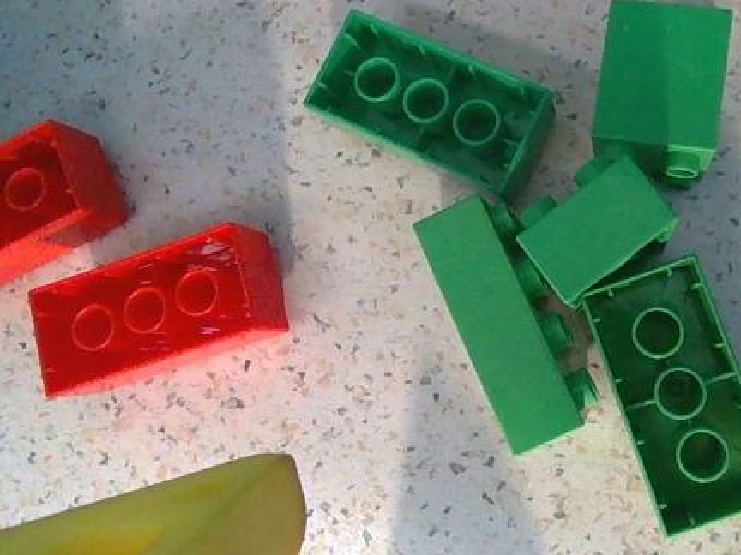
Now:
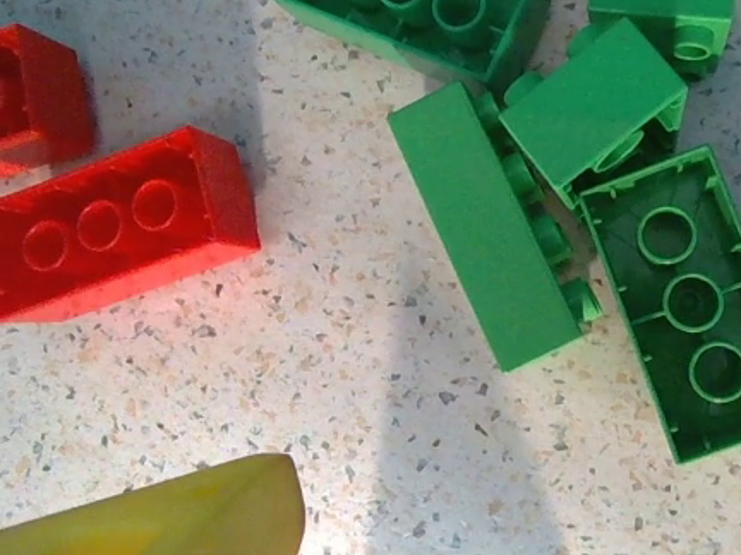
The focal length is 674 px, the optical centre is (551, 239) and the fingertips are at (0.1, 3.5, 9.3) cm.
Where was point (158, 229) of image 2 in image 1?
[200, 315]
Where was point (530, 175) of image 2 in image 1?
[540, 281]
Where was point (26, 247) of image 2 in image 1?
[75, 328]
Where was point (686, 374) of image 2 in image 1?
[674, 456]
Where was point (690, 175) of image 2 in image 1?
[678, 274]
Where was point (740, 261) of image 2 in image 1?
[721, 356]
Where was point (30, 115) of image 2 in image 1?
[70, 201]
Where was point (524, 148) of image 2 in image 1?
[537, 263]
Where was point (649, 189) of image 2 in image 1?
[642, 288]
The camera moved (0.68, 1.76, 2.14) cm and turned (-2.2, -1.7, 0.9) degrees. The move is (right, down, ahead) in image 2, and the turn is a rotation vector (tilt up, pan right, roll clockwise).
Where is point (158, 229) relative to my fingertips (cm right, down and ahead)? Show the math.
In image 1: (200, 315)
Lens distortion: small
Corrected for the turn = (200, 315) rotated by (2.2, 1.7, -0.9) degrees = (227, 293)
Disparity in x = 227 - 158 = 69 px
Pixels from centre = 227 - 551 = -324 px
Depth = (focal length * move right - pixels from centre * move ahead) / disparity = (674 * 0.68 - (-324) * 2.14) / 69 = (458.32 - (-693.36)) / 69 = 1151.68 / 69 = 16.7 cm
Right of the camera = (x - centre x) * depth / focal length = (158 - 551) * 16.7 / 674 = -9.7 cm
Down from the camera = (y - centre y) * depth / focal length = (229 - 239) * 16.7 / 674 = -0.2 cm
Offset = (right, down, depth) - fingertips = (-9.7, -0.2, 16.7) - (0.1, 3.5, 9.3) = (-9.8, -3.7, 7.4) cm
Would the fingertips close on that exact spot? no
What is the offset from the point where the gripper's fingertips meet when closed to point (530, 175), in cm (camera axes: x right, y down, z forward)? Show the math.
In image 1: (540, 281)
Lens distortion: small
Corrected for the turn = (540, 281) rotated by (2.2, 1.7, -0.9) degrees = (560, 255)
Disparity in y = 255 - 175 = 80 px
Pixels from centre = 255 - 239 = 16 px
Depth = (focal length * move down - pixels from centre * move ahead) / disparity = (674 * 1.76 - 16 * 2.14) / 80 = (1186.24 - 34.24) / 80 = 1152 / 80 = 14.4 cm
Right of the camera = (x - centre x) * depth / focal length = (530 - 551) * 14.4 / 674 = -0.4 cm
Down from the camera = (y - centre y) * depth / focal length = (175 - 239) * 14.4 / 674 = -1.4 cm
Offset = (right, down, depth) - fingertips = (-0.4, -1.4, 14.4) - (0.1, 3.5, 9.3) = (-0.5, -4.9, 5.1) cm
Would the fingertips close on that exact spot? no
